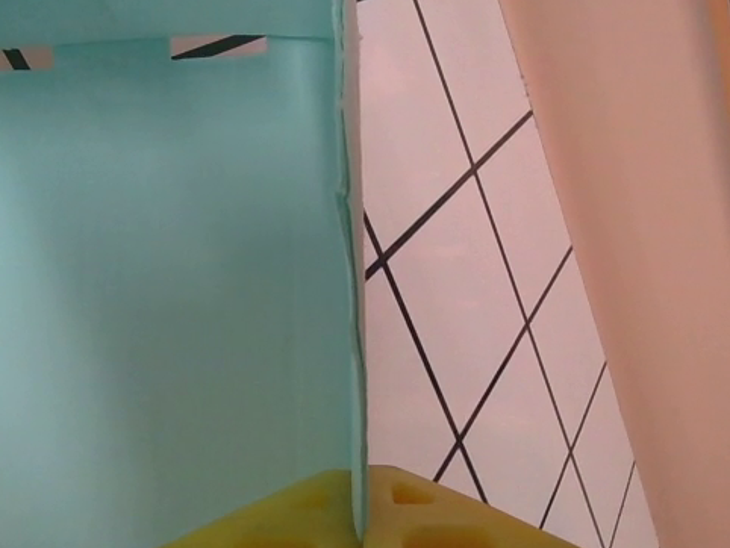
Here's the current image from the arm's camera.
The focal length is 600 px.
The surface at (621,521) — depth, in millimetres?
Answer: 455 millimetres or so.
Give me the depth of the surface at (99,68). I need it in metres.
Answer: Close to 0.16 metres.
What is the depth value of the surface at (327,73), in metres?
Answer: About 0.20 metres.
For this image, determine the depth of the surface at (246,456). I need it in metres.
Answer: Around 0.17 metres.
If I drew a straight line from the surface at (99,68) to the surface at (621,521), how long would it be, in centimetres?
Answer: roughly 47 centimetres
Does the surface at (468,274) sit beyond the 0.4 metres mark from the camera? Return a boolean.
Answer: false
